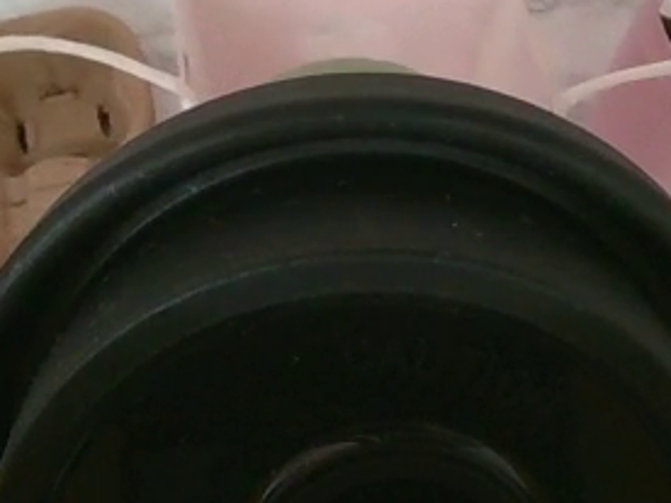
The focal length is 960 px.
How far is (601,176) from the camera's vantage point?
87 mm

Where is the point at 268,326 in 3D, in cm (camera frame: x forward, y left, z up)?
(7.9, 0.5, -0.6)

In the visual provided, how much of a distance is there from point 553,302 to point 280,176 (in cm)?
2.7

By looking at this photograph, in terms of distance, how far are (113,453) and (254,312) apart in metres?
0.018

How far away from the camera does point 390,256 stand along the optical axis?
76 mm

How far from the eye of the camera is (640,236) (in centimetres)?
9.0

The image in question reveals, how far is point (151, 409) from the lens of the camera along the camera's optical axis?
8.1 cm

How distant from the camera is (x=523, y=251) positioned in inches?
3.17

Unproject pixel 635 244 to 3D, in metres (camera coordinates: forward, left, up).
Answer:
(0.091, -0.029, 0.001)

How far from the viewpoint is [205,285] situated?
7.6 centimetres

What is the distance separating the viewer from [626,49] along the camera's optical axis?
0.464 meters

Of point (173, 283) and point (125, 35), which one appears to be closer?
point (173, 283)

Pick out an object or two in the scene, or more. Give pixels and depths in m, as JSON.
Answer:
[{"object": "coffee", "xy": [361, 399], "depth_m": 0.081}]

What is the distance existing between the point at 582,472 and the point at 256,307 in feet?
0.103

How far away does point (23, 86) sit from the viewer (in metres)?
0.539

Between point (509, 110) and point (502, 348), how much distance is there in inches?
0.89

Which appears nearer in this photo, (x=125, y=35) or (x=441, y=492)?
(x=441, y=492)
